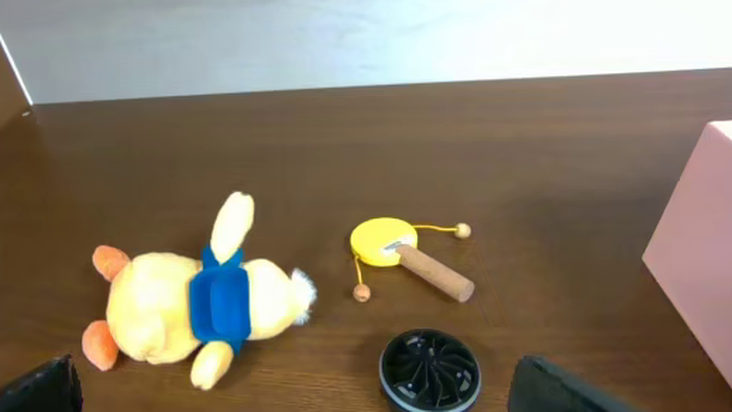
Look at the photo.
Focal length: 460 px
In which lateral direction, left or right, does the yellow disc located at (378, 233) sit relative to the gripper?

right

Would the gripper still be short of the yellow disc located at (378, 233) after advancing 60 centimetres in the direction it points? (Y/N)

N

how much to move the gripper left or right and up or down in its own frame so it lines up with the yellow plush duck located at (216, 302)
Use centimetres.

4.6 centimetres left, 8.4 centimetres down

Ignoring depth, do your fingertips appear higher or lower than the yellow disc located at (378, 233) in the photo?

lower

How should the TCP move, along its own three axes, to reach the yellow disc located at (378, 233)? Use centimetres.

6.1 centimetres right, 8.8 centimetres down, 23.7 centimetres forward

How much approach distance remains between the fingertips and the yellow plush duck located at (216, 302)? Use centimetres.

14.4 centimetres

